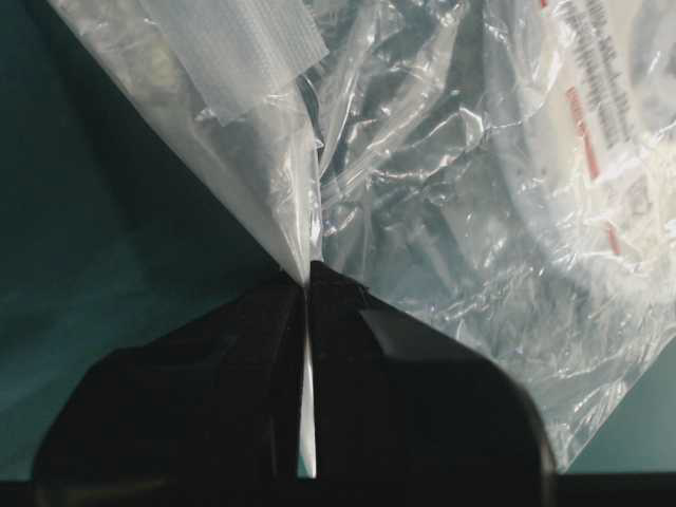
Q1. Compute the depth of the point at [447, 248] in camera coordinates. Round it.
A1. The depth is 19 cm.

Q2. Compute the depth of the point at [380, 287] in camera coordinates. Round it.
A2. The depth is 18 cm.

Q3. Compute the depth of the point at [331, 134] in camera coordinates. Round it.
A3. The depth is 17 cm.

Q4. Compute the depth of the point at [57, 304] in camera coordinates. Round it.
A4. The depth is 12 cm.

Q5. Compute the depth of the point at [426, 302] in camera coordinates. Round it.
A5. The depth is 19 cm.

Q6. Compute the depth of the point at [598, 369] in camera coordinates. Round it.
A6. The depth is 23 cm.

